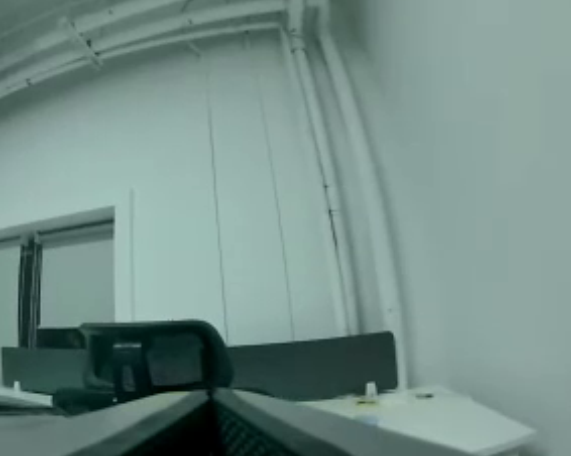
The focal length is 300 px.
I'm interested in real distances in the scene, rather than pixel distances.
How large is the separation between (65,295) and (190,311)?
2.914 feet

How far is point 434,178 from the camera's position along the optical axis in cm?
127.9

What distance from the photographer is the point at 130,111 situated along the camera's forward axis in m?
1.62

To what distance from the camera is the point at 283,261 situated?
1.40 metres

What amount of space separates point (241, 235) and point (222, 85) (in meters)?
0.89

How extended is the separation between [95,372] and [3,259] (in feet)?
5.91

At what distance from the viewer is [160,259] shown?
1.40m

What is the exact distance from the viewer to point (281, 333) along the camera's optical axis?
4.342 ft

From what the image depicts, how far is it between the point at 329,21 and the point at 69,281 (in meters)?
2.30

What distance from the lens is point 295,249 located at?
1416 mm

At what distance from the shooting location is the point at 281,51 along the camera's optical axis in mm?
1704

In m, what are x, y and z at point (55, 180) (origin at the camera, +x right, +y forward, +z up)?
(-1.373, 1.511, 0.315)

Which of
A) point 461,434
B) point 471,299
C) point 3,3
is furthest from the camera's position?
point 3,3

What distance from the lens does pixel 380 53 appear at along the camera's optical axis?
5.078 feet

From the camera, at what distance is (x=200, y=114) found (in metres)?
1.60

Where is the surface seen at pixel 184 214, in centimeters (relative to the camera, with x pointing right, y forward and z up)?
(-49.5, 145.4, 6.9)

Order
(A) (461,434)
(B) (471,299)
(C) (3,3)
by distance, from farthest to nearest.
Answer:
(C) (3,3) → (B) (471,299) → (A) (461,434)

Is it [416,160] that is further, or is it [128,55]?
[128,55]

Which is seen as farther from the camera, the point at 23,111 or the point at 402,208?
the point at 23,111

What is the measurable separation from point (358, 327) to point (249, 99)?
4.189ft

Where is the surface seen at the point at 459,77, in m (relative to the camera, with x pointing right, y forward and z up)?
(0.621, 0.996, 0.520)

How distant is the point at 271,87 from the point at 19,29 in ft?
6.35

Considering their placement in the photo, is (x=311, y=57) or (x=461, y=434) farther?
(x=311, y=57)
